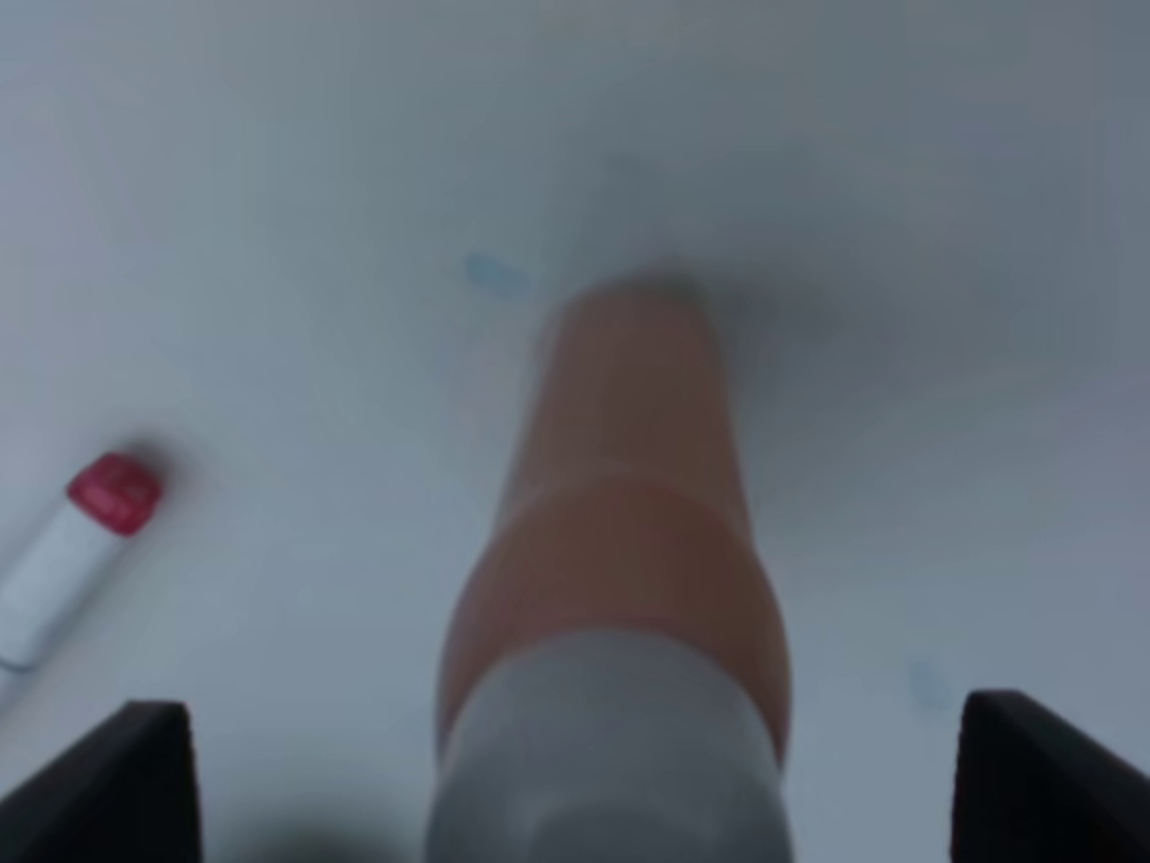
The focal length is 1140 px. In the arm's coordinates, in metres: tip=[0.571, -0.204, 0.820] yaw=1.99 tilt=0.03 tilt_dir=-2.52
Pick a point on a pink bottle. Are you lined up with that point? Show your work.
Pink bottle: at (627, 442)
Spot straight below the gripper: (563, 441)
Offset right in the image ≈ 0.007 m
Offset up in the image ≈ 0.024 m
Image right, in the arm's axes = (cos(yaw), sin(yaw)) = (cos(1.99), sin(1.99)) = (-0.407, 0.913)
Image up, in the arm's axes = (-sin(yaw), cos(yaw)) = (-0.913, -0.407)
Move = offset right * image right + offset up * image up = 0.007 * (-0.407, 0.913) + 0.024 * (-0.913, -0.407) = (-0.025, -0.003) m
New position = tip + move = (0.571, -0.204) + (-0.025, -0.003) = (0.546, -0.207) m
Distance to move = sqrt((-0.025)^2 + (-0.003)^2) = 0.025 m
Lined up (within 0.02 m)? 0.025 >= 0.02, so no
